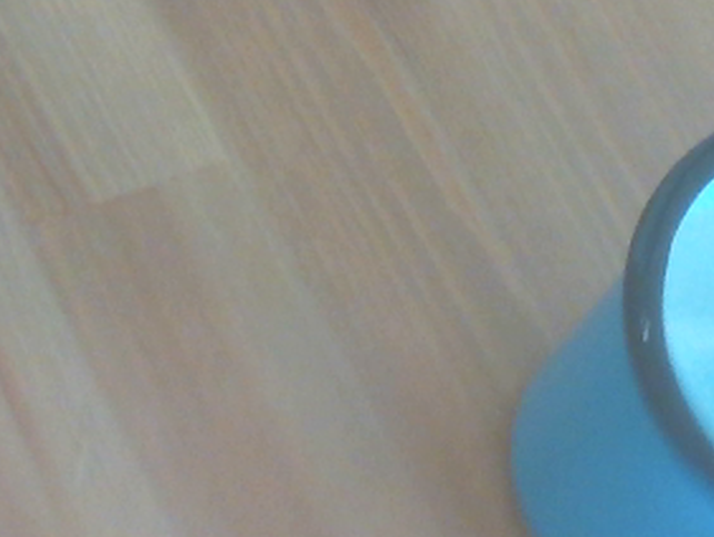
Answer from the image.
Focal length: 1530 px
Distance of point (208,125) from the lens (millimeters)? 329
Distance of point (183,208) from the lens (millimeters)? 318
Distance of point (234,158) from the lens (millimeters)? 326
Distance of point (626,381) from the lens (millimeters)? 247
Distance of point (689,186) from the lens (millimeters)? 256
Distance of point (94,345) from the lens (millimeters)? 299
